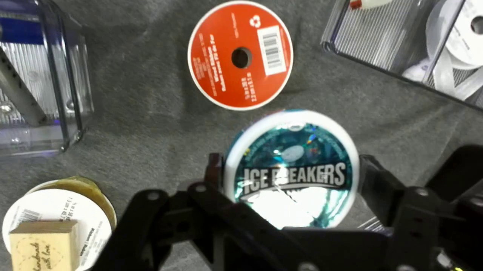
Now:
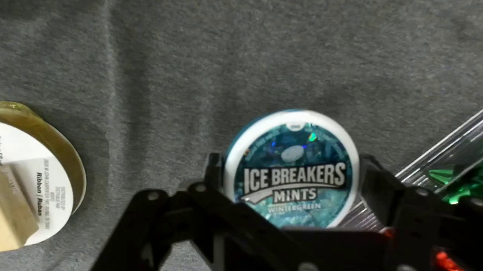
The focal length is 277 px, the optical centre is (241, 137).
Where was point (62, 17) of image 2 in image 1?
[137, 137]
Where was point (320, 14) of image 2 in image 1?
hidden
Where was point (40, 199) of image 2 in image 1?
[85, 245]
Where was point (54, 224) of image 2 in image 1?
[88, 262]
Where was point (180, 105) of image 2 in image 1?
hidden
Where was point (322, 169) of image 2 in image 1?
moved
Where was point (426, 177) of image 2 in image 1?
hidden
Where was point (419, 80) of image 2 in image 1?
hidden
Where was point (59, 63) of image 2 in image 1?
[125, 161]
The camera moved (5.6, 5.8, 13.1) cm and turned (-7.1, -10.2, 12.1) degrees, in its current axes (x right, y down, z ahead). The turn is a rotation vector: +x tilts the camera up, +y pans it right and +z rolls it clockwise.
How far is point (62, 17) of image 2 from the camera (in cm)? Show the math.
Same point in image 1: (137, 137)
Lens distortion: small
Without the rotation = (137, 137) rotated by (7.1, 10.2, -12.1) degrees = (188, 119)
Shift in x = 188 - 62 = 126 px
Pixels from centre = 188 - 241 = -53 px
Depth = (focal length · move right - pixels from centre · move ahead) / shift = (277 · 5.6 - (-53) · 13.1) / 126 = (1551.2 - (-694.3)) / 126 = 2245.5 / 126 = 17.8 cm
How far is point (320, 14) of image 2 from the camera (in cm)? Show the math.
Same point in image 1: hidden, so can't triangulate
Depth by eye ≈ 17.2 cm
